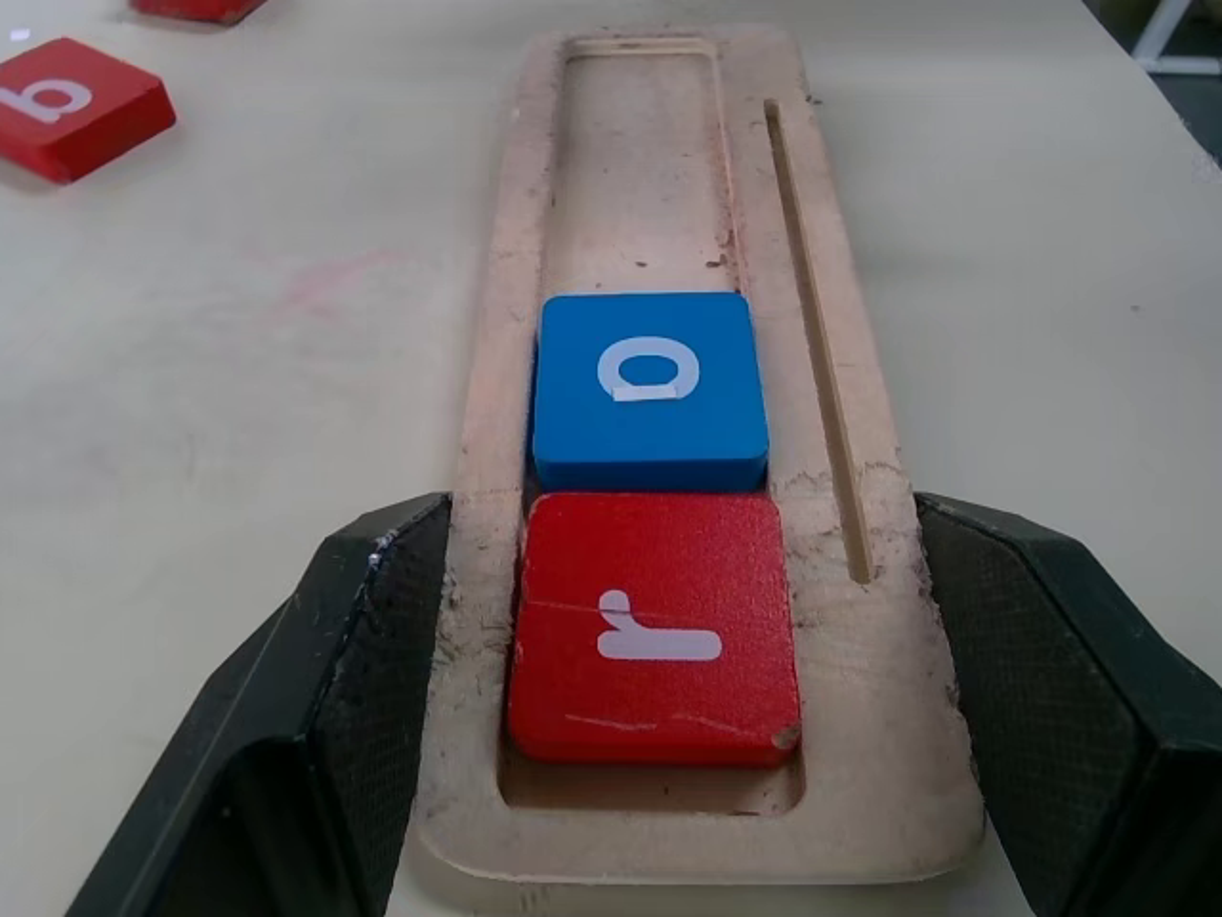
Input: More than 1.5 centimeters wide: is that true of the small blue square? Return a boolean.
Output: True
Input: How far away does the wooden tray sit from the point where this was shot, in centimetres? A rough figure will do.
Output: The picture puts the wooden tray at a depth of 14 centimeters.
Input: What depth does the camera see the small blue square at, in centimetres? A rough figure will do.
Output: The distance between the lens and the small blue square is 10 centimeters.
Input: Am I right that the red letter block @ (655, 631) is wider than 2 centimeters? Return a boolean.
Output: True
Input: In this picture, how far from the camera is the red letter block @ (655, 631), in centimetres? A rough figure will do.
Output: The camera depth at the red letter block @ (655, 631) is 8 centimeters.
